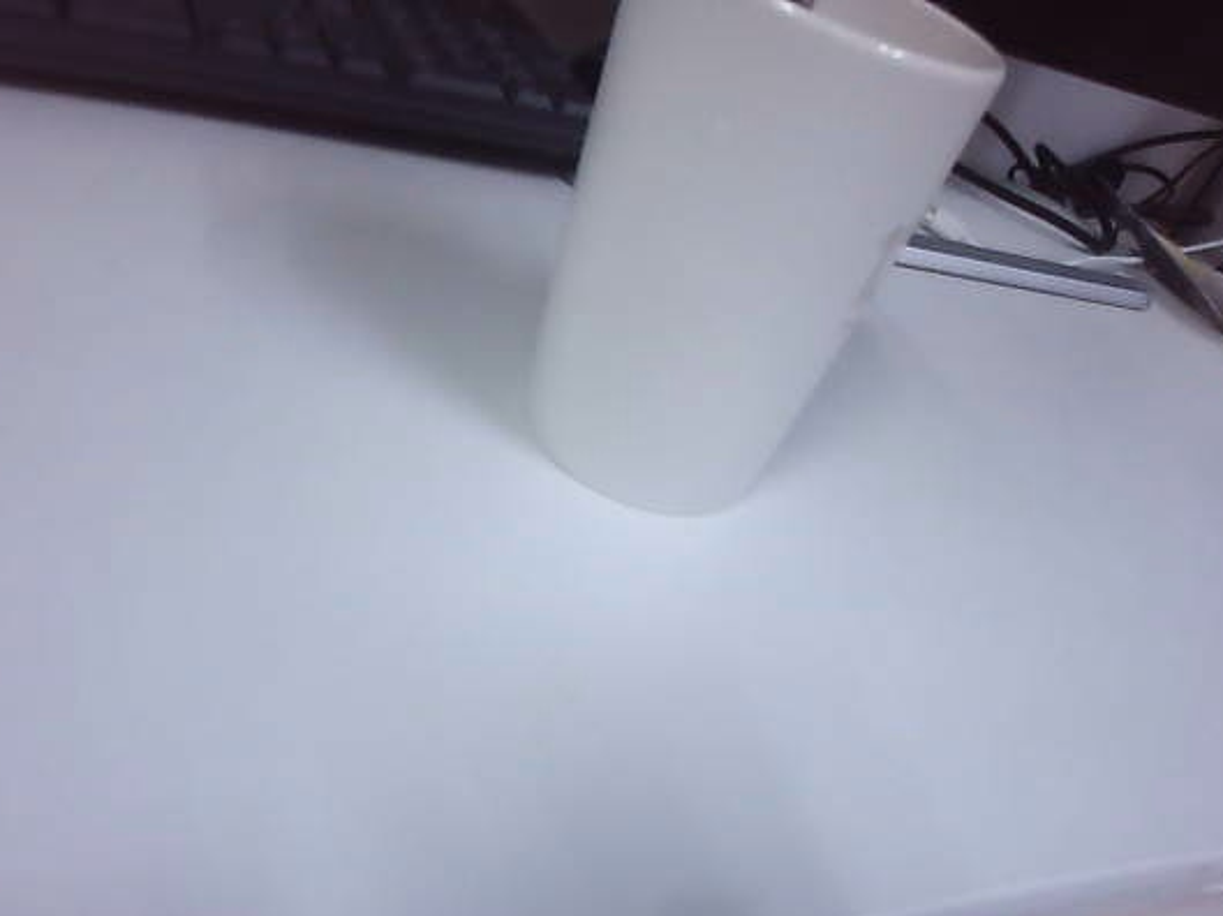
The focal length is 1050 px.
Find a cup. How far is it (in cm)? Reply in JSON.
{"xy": [775, 139], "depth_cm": 21.0}
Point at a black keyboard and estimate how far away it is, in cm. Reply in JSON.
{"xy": [431, 75], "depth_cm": 37.4}
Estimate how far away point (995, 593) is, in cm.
30.4
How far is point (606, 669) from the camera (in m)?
0.228
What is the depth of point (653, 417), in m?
0.257
